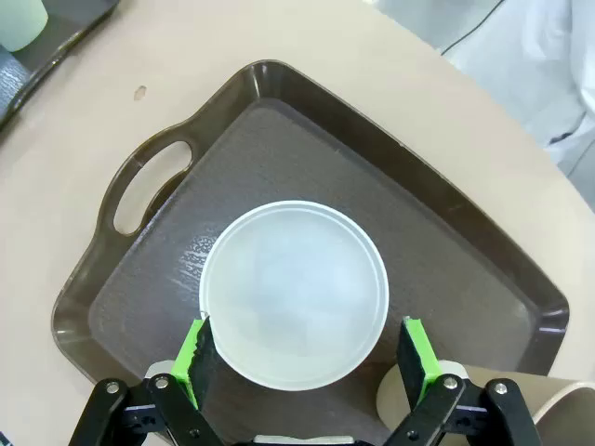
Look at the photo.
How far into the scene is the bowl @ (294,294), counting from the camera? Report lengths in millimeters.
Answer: 220
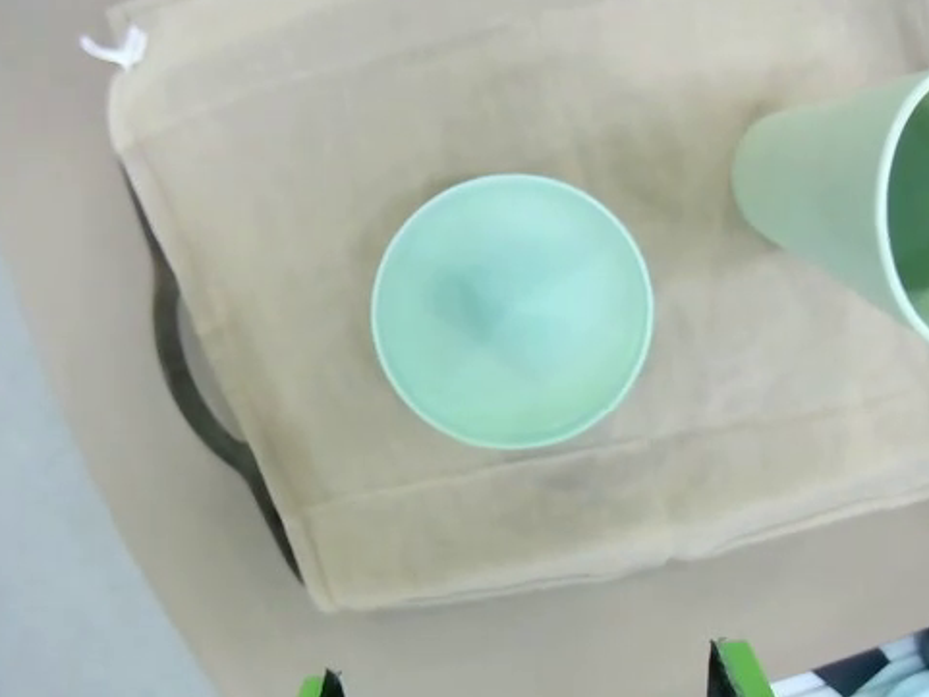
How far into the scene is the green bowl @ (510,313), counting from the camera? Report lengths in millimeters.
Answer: 309
